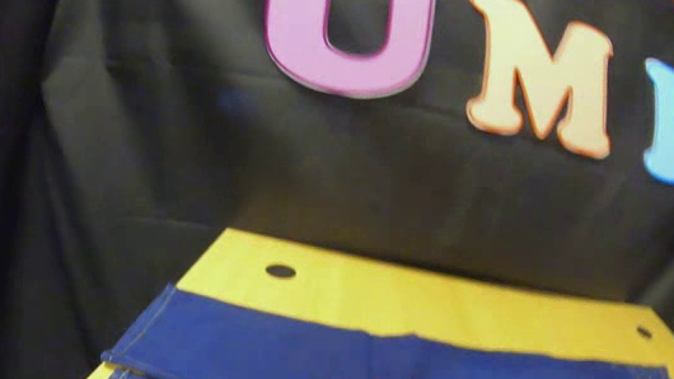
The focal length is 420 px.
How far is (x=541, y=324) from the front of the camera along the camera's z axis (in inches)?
24.04

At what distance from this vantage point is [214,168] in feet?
2.169

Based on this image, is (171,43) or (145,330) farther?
(171,43)

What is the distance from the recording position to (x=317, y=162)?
0.660 meters

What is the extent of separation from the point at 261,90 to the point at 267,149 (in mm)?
109

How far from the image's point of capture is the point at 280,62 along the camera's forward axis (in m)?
0.618

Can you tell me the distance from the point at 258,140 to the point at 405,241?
31.3 cm

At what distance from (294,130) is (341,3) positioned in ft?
0.825

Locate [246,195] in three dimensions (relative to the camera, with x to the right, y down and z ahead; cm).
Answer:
(-15.2, 1.0, 67.2)

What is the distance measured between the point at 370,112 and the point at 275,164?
7.23 inches

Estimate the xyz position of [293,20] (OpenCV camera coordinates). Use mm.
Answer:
(-51, -305, 601)

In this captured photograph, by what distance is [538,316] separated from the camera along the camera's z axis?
2.101 ft

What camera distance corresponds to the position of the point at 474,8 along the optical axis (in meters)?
0.595

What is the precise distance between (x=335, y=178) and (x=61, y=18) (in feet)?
1.998

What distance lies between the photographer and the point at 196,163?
658 millimetres

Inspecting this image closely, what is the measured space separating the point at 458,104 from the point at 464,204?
0.183 meters

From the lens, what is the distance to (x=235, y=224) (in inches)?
26.91

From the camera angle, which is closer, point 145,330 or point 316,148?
point 145,330

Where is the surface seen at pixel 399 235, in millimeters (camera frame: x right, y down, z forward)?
(111, 87, 697)

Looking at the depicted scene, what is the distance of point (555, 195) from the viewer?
0.661 m
